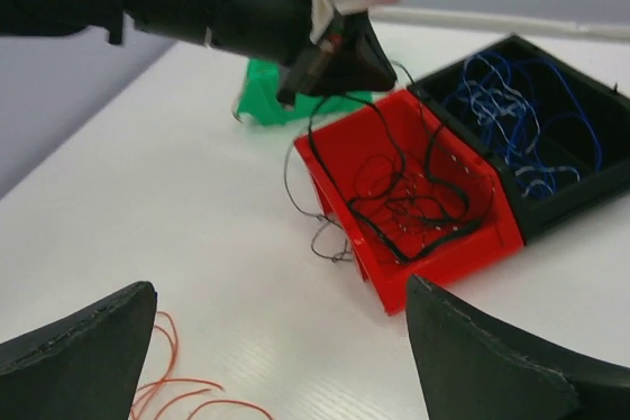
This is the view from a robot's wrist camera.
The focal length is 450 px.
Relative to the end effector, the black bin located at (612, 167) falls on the right.
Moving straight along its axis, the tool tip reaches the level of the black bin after 18 cm.
